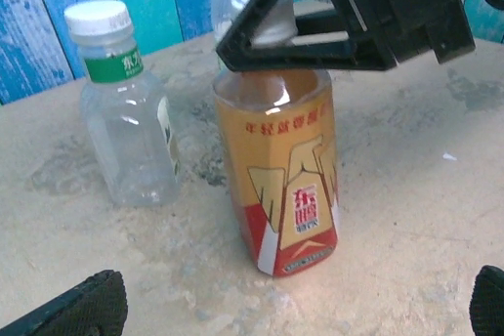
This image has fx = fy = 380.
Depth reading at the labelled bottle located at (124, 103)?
27.4 cm
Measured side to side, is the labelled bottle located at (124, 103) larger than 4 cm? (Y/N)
Y
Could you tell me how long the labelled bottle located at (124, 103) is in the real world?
16.6 cm
